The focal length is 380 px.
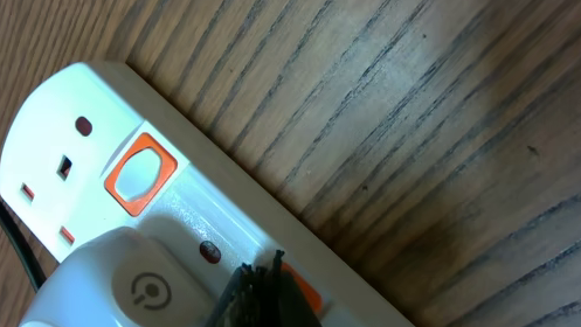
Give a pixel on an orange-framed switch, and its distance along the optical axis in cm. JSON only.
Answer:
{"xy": [137, 175], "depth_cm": 10.8}

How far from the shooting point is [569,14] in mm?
83

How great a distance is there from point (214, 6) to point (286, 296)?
0.086 m

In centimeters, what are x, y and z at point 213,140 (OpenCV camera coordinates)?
(-2.6, -0.8, 12.4)

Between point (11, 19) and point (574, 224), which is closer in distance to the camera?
point (574, 224)

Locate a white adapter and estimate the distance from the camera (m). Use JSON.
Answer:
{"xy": [117, 296], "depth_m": 0.079}

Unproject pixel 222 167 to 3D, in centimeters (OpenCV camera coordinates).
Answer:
(-2.1, 0.1, 11.5)

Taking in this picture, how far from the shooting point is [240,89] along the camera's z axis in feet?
0.381

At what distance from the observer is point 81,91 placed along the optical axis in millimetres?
112

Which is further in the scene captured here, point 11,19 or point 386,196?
point 11,19

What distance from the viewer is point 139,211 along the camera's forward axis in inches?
4.28

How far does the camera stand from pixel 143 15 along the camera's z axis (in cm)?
12.3

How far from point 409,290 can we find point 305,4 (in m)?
0.086

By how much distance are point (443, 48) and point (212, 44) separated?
6.7 centimetres

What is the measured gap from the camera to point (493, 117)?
93 millimetres

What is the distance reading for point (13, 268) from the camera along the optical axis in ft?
0.618

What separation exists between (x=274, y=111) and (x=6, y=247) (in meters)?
0.169

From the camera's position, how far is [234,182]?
11.2cm

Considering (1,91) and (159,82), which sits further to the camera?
(1,91)
